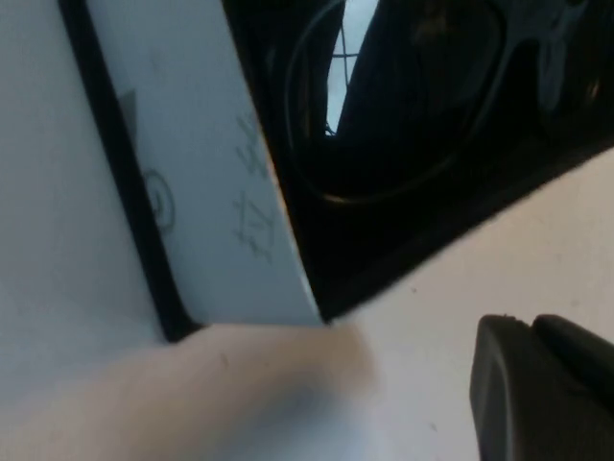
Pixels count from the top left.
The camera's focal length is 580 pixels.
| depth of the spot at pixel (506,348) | 3.8 inches. |
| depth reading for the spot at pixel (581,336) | 3.9 inches. |
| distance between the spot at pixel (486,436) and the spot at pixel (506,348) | 0.8 inches. |
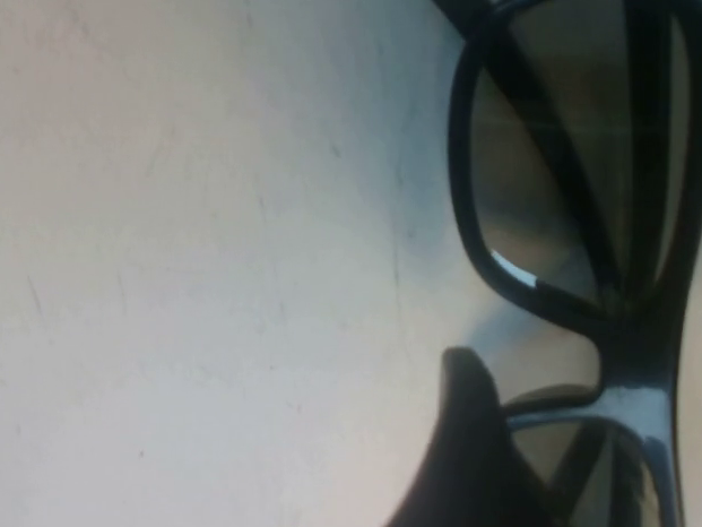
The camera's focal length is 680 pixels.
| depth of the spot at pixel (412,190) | 6.0 inches. |
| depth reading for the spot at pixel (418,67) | 5.7 inches. |
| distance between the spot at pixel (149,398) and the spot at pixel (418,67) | 3.9 inches. |
